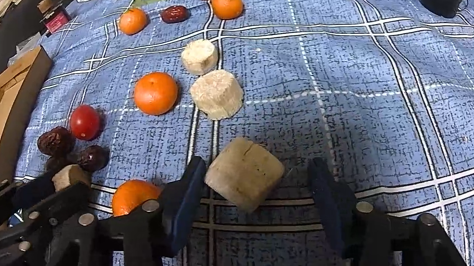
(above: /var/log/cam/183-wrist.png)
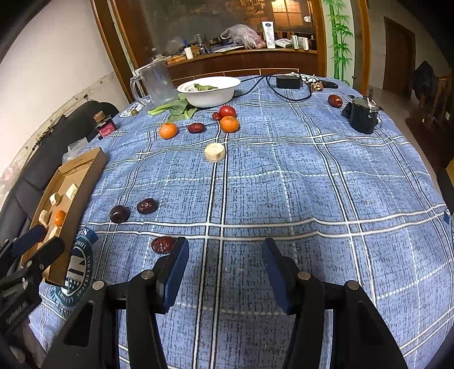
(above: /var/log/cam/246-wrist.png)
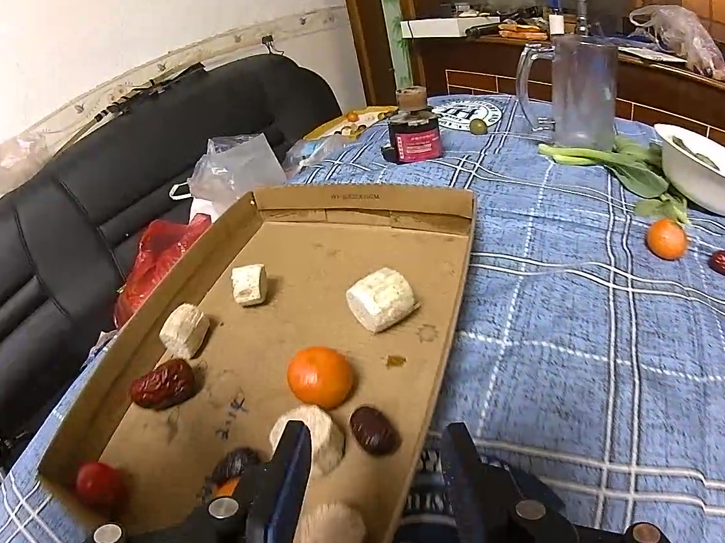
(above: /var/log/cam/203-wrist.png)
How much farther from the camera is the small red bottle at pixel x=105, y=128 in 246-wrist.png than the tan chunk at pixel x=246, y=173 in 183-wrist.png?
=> 30.7 cm
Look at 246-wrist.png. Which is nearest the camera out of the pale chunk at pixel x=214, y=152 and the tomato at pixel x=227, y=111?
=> The pale chunk
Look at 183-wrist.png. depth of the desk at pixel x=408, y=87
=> 14.5 cm
